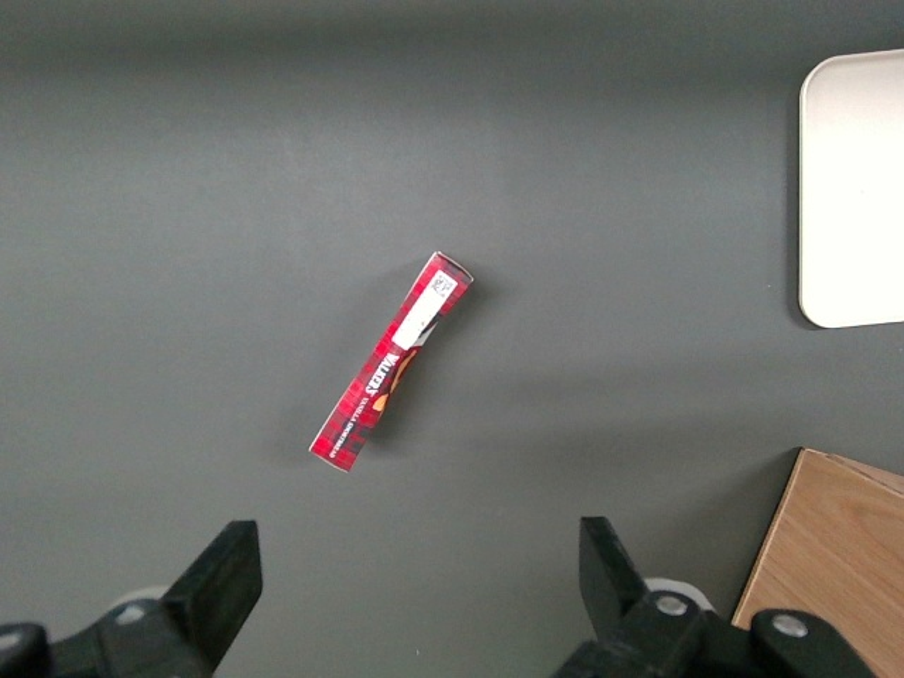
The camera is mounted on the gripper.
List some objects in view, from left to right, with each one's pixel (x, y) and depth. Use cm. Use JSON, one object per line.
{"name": "red plaid box", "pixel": [442, 281], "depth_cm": 47.6}
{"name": "wooden block", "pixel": [832, 550], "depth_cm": 50.8}
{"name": "white tray", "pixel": [852, 106], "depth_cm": 53.3}

